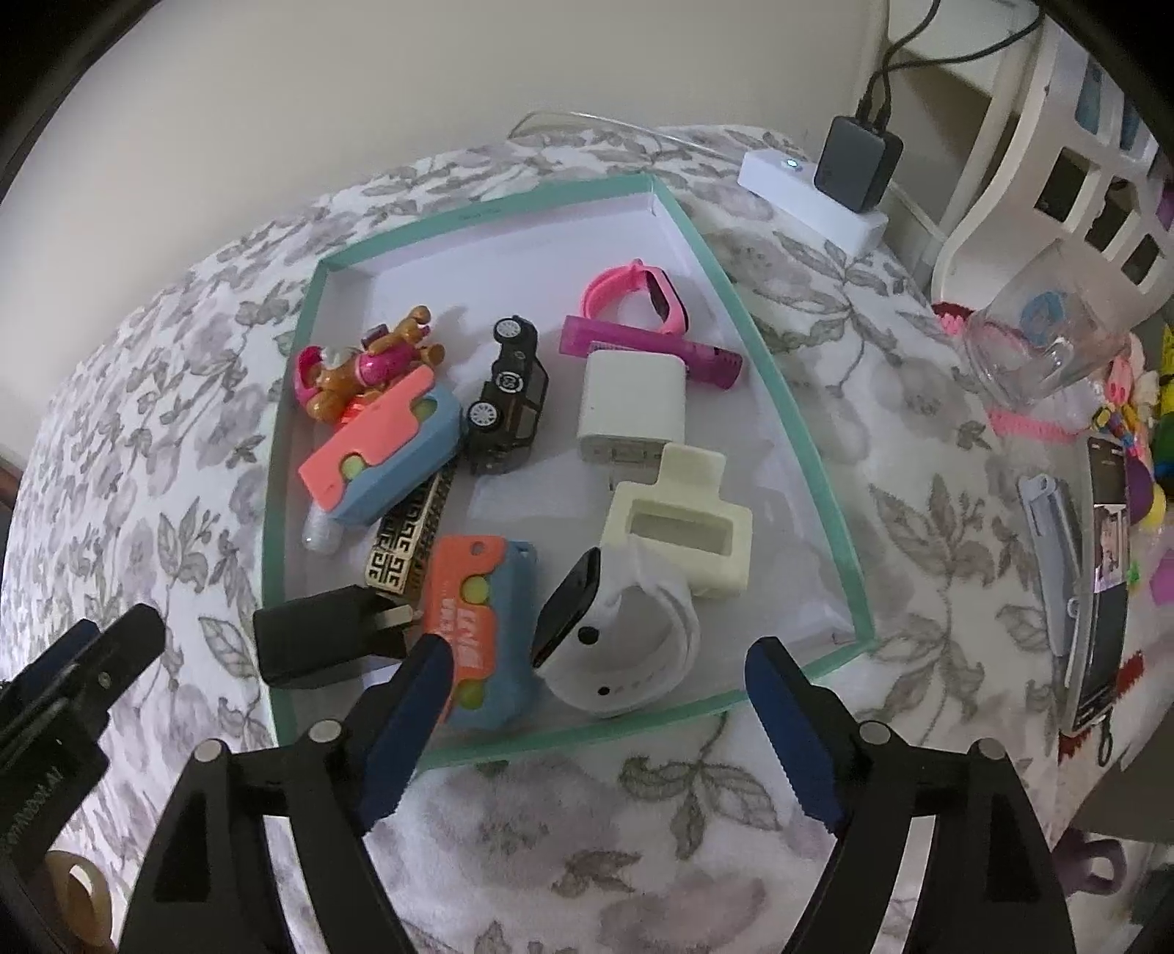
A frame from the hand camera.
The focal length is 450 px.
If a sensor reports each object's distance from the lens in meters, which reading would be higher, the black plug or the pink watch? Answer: the pink watch
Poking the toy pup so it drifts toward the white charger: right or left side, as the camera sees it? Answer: left
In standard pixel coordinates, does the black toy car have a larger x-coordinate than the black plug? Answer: yes
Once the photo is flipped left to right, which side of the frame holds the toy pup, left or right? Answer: right
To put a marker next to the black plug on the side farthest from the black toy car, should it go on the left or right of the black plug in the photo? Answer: left
